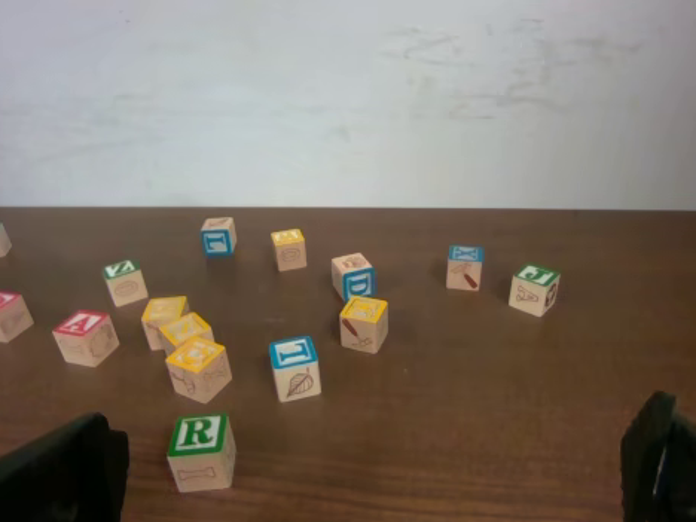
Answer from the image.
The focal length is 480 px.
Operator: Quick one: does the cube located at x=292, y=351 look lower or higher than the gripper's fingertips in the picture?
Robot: Higher
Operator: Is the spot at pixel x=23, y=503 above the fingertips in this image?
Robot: No
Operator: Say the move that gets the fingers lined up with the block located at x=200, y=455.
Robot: 0.084 meters to the left, then 0.135 meters down
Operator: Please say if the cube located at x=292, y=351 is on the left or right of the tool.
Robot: Left
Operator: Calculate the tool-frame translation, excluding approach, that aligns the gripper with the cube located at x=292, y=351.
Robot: 0.042 meters to the left, then 0.123 meters down
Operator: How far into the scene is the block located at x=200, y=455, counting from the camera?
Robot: 0.267 meters
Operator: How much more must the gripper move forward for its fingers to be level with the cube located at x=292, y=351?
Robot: 0.210 meters
